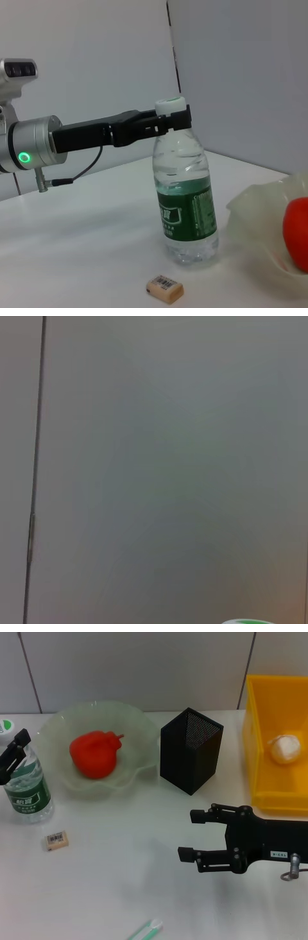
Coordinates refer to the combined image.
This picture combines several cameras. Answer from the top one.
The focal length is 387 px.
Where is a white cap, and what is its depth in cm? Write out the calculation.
Pixel: (170, 104)
Edge pixels: (155, 109), (185, 103)
Size in pixels = √((185 - 155)² + (109 - 103)²) = 31 px
True size ≈ 3.1 cm
Distance = focal length · true size / size in pixels = 387 · 3.1 / 31 = 38.7 cm
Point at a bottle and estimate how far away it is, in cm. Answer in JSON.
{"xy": [184, 199], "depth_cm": 40.3}
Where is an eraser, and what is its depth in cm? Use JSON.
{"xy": [165, 289], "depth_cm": 38.0}
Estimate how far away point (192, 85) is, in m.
0.83
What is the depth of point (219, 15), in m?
0.68
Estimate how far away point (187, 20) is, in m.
0.78
